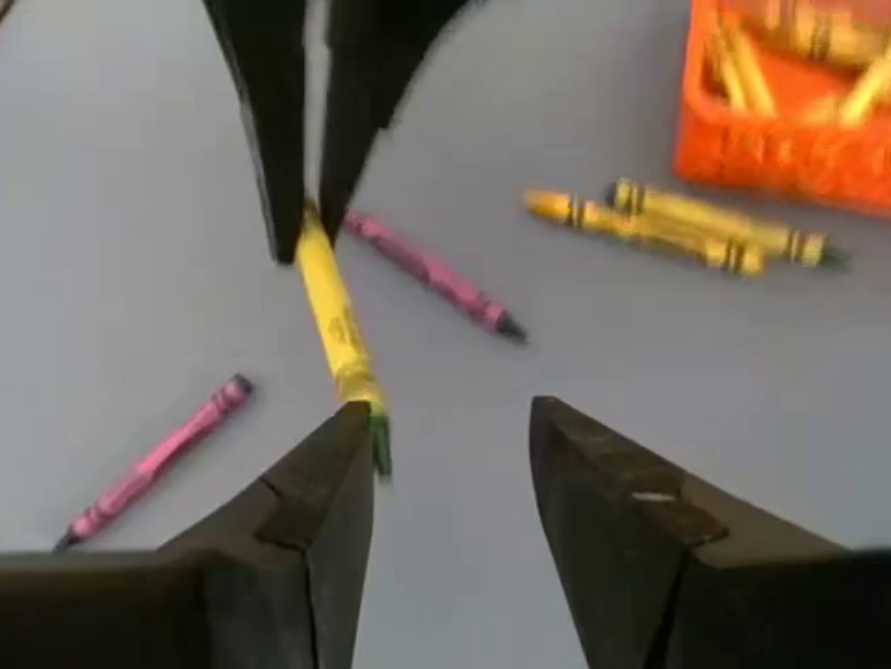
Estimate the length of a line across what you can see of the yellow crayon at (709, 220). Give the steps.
Real size ~ 9.1 cm
Edges: (609, 192), (847, 259)
Size in the image = sqrt((847 - 609)**2 + (259 - 192)**2) = 247 px
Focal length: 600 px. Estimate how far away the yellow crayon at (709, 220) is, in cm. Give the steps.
Depth = focal length * real size / size in the image = 600 * 9.1 / 247 = 22.1 cm
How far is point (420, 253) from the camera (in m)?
0.243
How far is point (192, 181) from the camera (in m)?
0.271
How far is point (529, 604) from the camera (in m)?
0.202
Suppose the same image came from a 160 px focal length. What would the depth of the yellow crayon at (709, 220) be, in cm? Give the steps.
Depth = focal length * real size / size in the image = 160 * 9.1 / 247 = 5.9 cm
